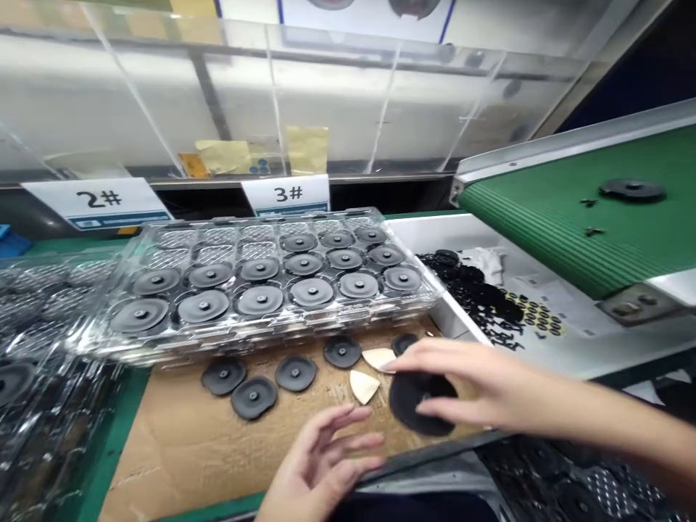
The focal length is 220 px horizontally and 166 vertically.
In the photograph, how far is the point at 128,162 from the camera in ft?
1.424

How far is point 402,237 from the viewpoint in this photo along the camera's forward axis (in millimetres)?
607

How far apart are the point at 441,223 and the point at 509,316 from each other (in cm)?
34.2

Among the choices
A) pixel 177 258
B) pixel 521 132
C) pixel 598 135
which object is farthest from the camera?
pixel 521 132

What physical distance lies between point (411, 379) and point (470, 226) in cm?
62.1

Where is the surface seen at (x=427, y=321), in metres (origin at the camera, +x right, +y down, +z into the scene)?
(0.160, 0.162, 0.460)

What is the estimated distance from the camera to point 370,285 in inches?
13.98

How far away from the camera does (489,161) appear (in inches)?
17.33

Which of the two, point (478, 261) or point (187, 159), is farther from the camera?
point (478, 261)

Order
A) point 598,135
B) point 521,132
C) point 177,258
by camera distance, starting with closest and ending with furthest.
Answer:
point 177,258 → point 598,135 → point 521,132

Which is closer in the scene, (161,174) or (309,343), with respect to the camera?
(309,343)

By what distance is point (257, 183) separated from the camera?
0.542 metres

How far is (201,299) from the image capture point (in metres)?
0.308

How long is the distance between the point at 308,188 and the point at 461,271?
0.480 meters

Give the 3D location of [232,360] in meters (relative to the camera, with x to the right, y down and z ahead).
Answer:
(-0.194, 0.219, 0.368)

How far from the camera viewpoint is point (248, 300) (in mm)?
314

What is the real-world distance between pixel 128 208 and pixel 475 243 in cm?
91.8

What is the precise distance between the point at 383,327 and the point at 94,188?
2.406ft

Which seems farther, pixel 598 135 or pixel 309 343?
pixel 598 135

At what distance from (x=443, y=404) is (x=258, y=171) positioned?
616 mm

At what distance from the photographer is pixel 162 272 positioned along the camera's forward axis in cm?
34.4

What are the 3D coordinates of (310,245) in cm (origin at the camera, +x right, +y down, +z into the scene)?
(-7.2, -4.0, 42.5)

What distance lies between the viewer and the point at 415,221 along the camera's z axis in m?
0.617
